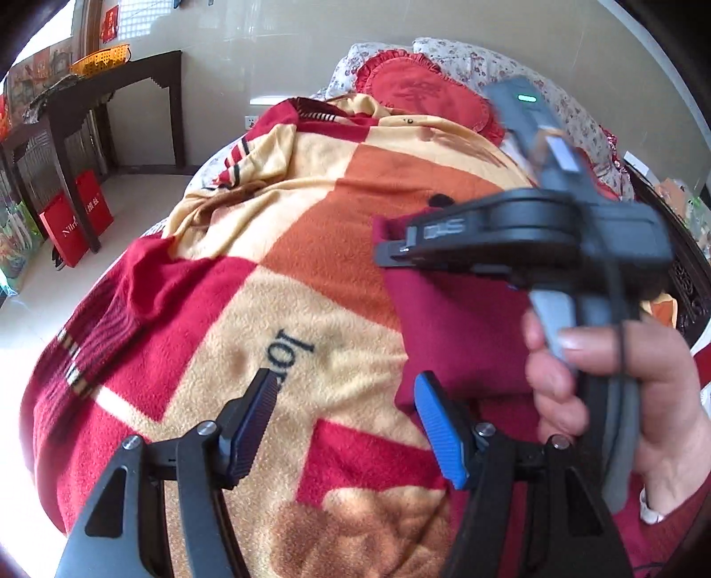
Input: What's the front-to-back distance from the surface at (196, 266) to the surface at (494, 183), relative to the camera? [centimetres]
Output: 11.6
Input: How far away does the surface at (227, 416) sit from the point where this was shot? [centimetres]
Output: 8.1
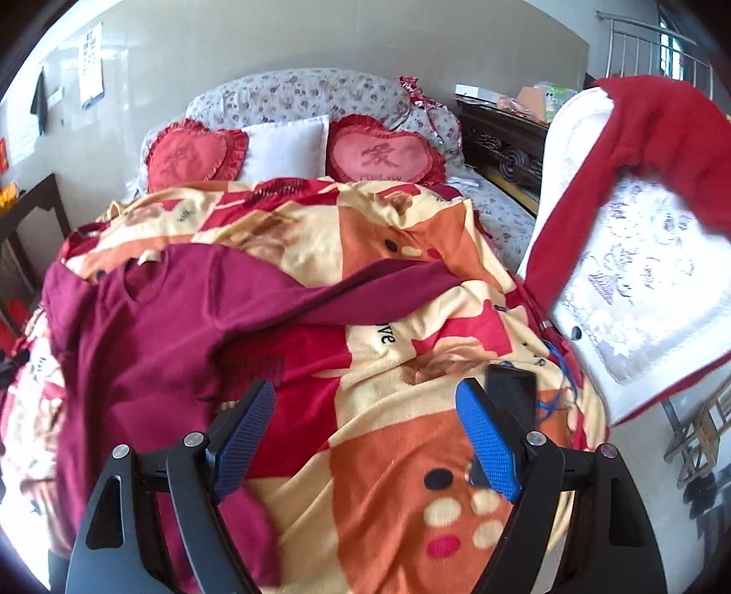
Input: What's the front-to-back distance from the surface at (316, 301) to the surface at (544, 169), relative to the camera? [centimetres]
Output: 7.2
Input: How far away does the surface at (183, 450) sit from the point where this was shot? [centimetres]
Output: 6.2
